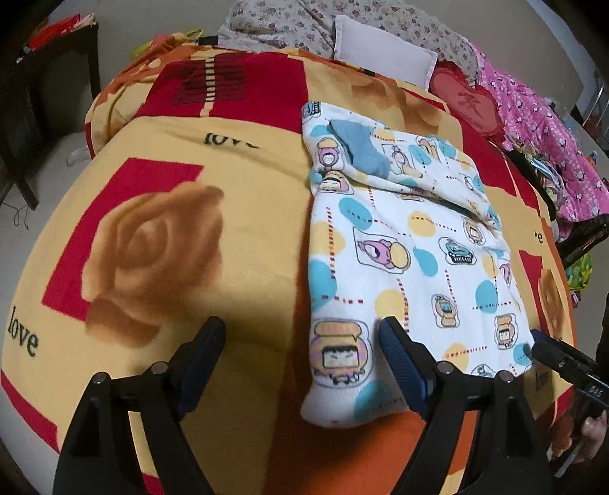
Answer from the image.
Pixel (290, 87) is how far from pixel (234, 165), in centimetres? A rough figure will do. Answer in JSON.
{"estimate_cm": 15}
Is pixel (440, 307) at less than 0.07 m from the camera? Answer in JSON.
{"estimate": false}
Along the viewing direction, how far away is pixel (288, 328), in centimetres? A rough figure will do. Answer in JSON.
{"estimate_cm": 13}
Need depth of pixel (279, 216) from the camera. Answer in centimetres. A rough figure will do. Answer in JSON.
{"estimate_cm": 16}
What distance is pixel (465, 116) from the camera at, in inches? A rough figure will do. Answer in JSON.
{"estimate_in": 24}
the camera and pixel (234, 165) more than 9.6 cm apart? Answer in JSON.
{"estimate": true}
